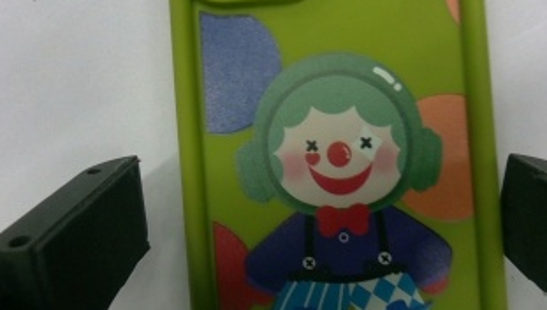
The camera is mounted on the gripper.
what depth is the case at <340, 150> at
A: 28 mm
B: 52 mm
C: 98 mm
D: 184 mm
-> C
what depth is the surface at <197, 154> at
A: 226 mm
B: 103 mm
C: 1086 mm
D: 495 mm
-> B
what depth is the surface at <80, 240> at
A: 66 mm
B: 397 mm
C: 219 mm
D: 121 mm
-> A
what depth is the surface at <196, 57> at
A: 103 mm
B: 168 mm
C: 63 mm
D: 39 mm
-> A
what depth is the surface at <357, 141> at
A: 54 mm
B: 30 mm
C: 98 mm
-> C
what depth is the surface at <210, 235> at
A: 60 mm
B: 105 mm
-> B
